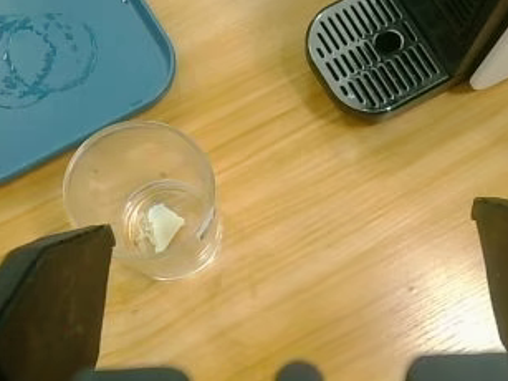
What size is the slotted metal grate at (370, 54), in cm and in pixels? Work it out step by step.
Real span ≈ 8.2 cm
Edges: (336, 4), (404, 103)
Span in pixels = sqrt((404 - 336)^2 + (103 - 4)^2) = 120 px
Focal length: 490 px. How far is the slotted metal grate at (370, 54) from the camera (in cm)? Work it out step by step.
Depth = focal length * real span / span in pixels = 490 * 8.2 / 120 = 33.5 cm
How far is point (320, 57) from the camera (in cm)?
32.4
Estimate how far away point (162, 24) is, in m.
0.346
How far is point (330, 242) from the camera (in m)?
0.324
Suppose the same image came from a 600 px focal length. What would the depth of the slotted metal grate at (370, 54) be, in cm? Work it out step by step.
Depth = focal length * real span / span in pixels = 600 * 8.2 / 120 = 41.0 cm
